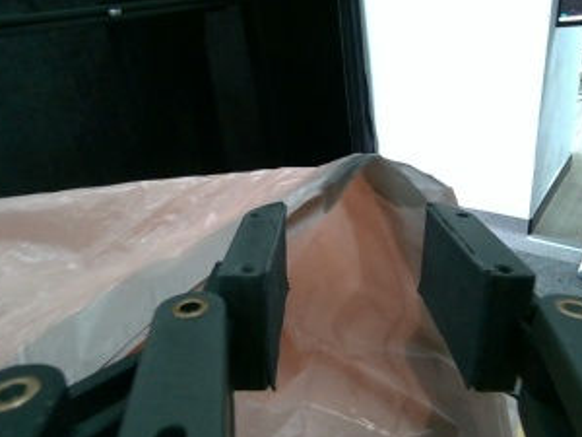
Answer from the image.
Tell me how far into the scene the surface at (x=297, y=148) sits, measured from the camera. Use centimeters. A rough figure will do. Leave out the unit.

165

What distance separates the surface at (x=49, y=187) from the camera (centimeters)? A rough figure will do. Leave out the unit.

121

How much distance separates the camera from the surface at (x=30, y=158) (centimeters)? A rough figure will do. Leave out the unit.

116

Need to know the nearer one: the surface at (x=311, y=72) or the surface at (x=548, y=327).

surface at (x=548, y=327)

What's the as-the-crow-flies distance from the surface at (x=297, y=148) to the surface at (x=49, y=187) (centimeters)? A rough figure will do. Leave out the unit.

84

